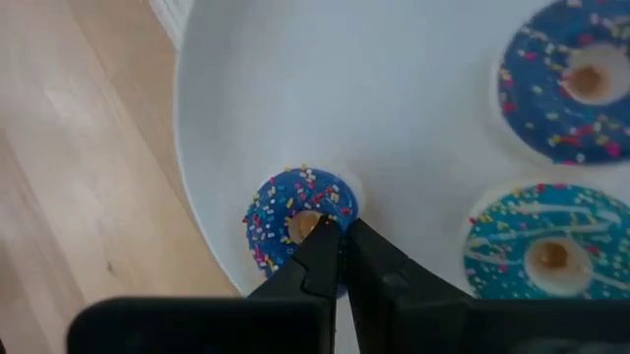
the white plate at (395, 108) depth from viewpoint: 0.118 m
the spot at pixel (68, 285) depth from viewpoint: 0.195 m
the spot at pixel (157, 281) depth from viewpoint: 0.169 m
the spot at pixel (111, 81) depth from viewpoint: 0.177 m
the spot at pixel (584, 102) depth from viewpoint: 0.084 m
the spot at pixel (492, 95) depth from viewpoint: 0.106 m
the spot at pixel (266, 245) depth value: 0.108 m
